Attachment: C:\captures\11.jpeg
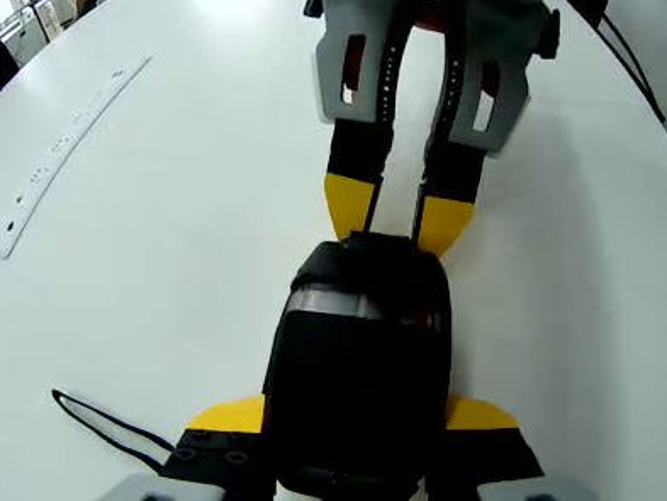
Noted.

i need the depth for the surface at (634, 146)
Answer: About 206 millimeters
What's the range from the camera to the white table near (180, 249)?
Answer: About 199 millimeters
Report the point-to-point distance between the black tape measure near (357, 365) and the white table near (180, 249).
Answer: About 157 millimeters
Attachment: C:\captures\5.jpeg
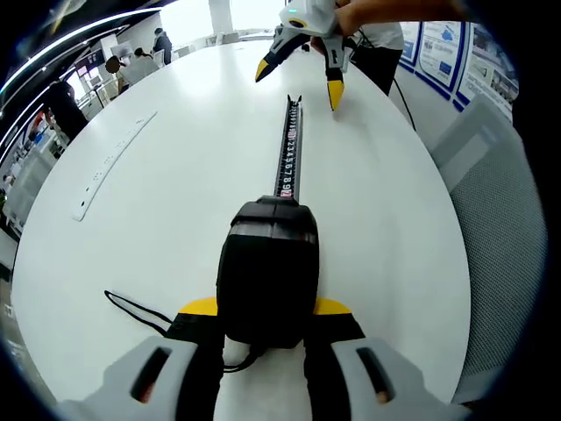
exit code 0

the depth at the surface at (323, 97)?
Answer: About 314 millimeters
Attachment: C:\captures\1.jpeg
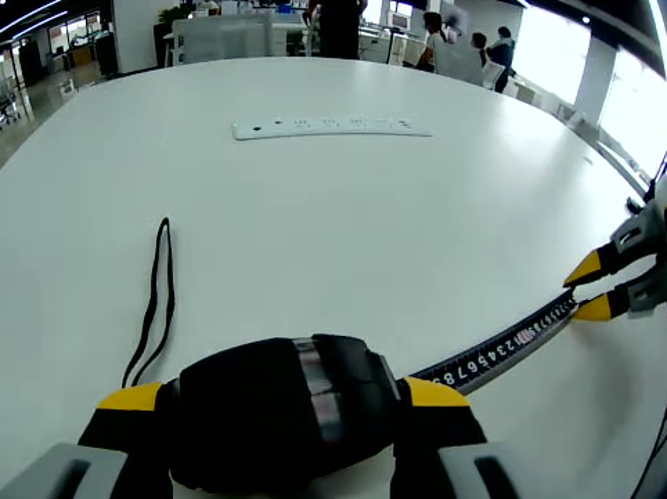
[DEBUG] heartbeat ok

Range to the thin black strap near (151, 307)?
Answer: About 151 millimeters
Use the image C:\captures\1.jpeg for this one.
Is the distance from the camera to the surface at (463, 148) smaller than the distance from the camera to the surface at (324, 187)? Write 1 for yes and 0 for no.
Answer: 0
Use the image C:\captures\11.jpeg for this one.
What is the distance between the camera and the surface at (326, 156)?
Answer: About 224 millimeters
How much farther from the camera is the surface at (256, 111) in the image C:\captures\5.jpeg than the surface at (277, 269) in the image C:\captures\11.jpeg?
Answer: 94 millimeters
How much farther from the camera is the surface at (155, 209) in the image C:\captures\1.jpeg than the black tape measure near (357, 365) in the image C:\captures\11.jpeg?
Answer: 142 millimeters
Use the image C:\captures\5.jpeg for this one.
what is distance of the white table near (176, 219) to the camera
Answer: About 173 millimeters
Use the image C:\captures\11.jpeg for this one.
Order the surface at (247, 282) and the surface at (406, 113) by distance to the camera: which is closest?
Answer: The surface at (247, 282)
